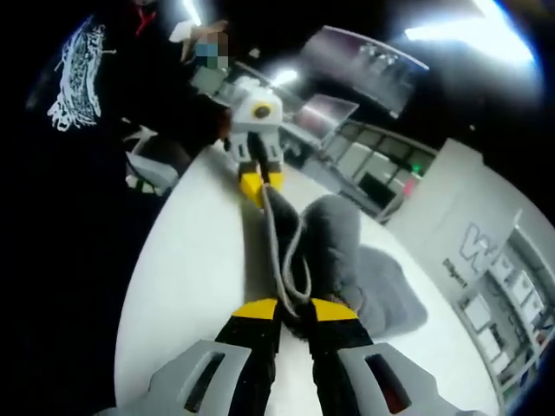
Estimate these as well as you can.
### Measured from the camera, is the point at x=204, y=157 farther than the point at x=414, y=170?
No.

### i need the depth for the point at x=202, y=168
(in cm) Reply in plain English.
The point at x=202, y=168 has a depth from the camera of 24.7 centimeters.

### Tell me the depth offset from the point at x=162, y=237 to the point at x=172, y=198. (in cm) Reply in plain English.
Behind the point at x=162, y=237, at a greater camera distance, sits the point at x=172, y=198, by 4.3 centimeters.

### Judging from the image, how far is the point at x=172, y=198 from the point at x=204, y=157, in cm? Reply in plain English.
The distance from the point at x=172, y=198 to the point at x=204, y=157 is 15.3 centimeters.

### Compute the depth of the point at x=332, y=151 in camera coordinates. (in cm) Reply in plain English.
The distance from the camera to the point at x=332, y=151 is 524.7 centimeters.

